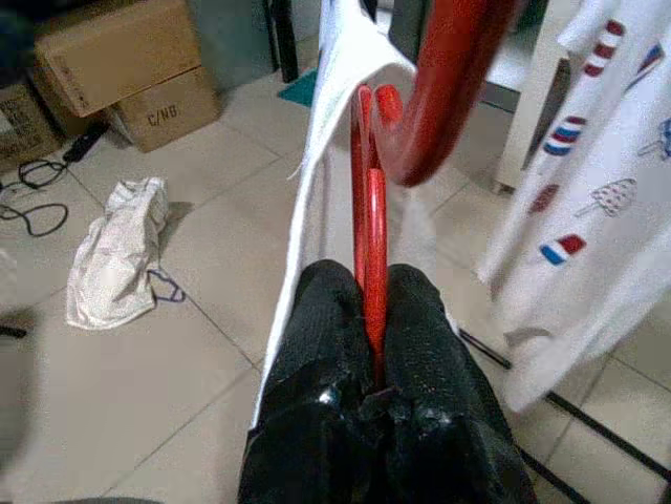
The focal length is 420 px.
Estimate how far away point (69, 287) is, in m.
1.033
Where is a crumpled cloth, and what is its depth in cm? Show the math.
Pixel: (116, 253)
Endpoints: (78, 247), (156, 258)
Apparent size = √((156 − 78)² + (258 − 247)²) = 79 px
True size ≈ 20.9 cm
Distance = focal length × true size ÷ apparent size = 420 × 20.9 ÷ 79 = 111.1 cm
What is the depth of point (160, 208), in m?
1.104
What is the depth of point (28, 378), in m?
0.913
